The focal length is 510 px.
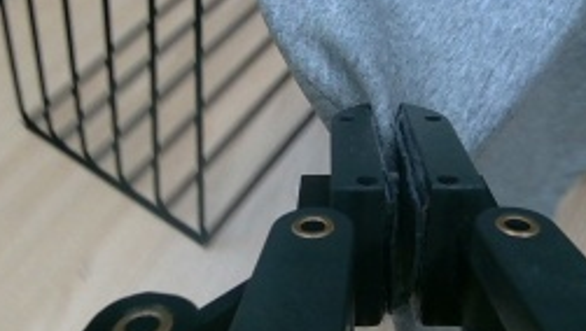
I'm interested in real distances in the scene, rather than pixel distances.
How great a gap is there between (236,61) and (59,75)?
0.409ft

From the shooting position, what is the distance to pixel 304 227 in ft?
0.26

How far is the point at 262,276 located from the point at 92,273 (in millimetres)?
232

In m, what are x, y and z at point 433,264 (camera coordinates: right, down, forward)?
(0.024, 0.017, 0.084)

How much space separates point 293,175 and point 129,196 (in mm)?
93

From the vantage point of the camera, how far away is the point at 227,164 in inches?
11.65

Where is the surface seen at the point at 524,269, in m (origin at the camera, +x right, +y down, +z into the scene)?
(0.030, 0.014, 0.063)

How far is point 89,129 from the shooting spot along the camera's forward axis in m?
0.33

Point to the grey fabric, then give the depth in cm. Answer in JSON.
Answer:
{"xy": [486, 5], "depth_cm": 14.4}

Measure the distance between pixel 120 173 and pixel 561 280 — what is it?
27.6 cm

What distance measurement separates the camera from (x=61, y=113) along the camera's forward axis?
341 millimetres

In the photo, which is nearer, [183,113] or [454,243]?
[454,243]

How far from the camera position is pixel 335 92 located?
0.12 metres

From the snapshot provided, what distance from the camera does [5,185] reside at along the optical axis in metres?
0.32

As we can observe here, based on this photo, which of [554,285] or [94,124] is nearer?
[554,285]

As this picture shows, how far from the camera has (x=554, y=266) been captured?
0.06 meters

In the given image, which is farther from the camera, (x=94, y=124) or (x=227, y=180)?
(x=94, y=124)

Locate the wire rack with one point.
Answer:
(124, 52)

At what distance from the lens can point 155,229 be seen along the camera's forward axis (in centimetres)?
28.0
